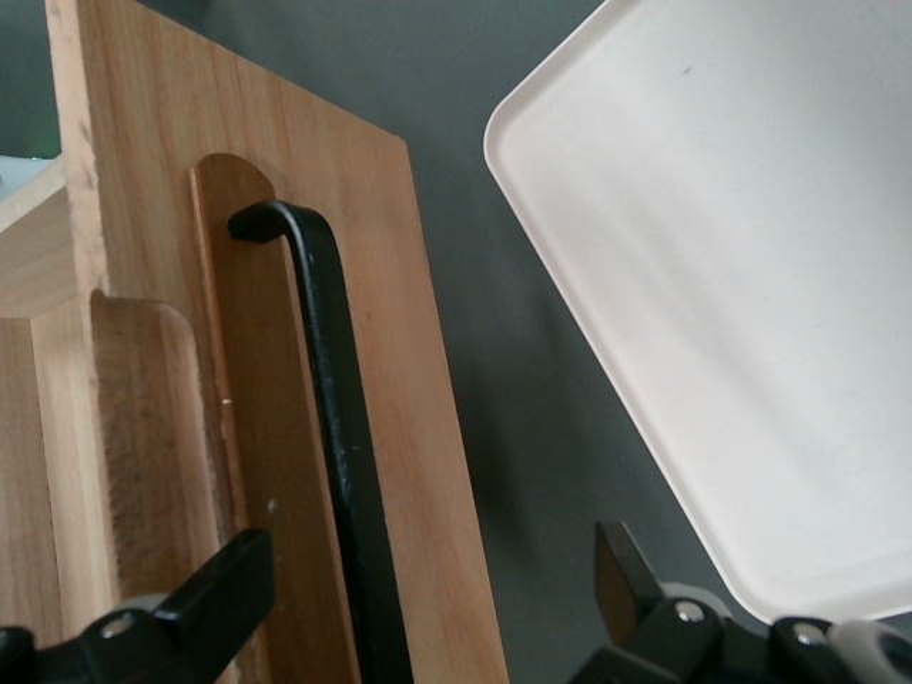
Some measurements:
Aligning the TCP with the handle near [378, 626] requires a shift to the left.
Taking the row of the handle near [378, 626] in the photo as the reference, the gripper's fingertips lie above it.
